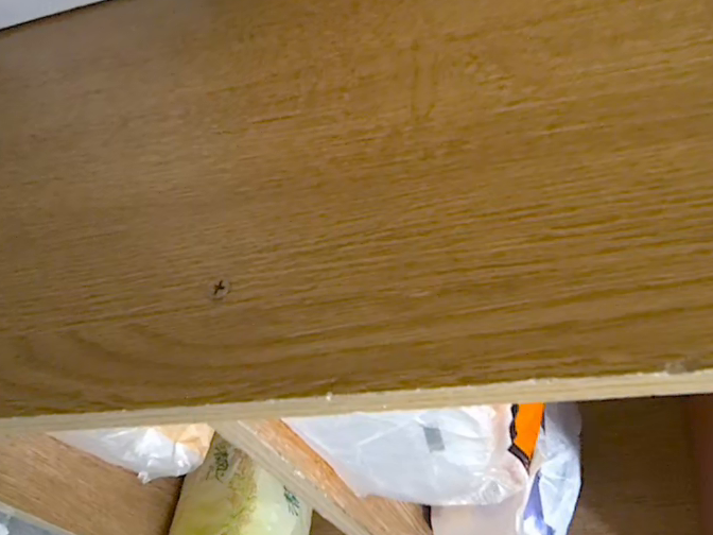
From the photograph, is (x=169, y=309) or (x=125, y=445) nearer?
(x=169, y=309)

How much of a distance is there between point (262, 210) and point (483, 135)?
0.07 meters

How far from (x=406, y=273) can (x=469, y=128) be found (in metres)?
0.05

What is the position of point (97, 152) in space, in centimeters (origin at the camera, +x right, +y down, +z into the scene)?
(-9.8, -4.1, 27.1)

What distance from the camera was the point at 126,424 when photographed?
0.686 ft

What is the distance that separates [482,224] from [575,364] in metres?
0.05

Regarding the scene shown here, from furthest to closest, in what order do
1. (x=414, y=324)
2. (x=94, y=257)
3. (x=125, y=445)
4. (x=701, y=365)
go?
(x=125, y=445) → (x=94, y=257) → (x=414, y=324) → (x=701, y=365)

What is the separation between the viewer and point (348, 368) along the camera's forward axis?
185 millimetres

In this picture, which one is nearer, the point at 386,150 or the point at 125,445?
the point at 386,150

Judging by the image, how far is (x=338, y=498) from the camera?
0.883 feet

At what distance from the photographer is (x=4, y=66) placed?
0.33 metres

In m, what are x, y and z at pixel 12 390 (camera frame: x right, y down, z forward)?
(-0.106, 0.036, 0.223)

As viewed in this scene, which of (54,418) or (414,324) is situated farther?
(54,418)

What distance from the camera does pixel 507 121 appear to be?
208mm

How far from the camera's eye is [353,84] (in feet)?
0.79

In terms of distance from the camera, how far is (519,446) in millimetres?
246

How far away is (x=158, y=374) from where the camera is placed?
20.6 cm

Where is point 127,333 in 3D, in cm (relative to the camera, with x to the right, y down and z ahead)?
(-6.9, 1.9, 21.8)

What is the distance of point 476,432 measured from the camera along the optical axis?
213mm

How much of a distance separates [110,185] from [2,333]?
2.35 inches

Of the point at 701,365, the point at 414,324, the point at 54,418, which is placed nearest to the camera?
the point at 701,365

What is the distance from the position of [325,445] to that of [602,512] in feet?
0.89

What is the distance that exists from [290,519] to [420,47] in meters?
0.29
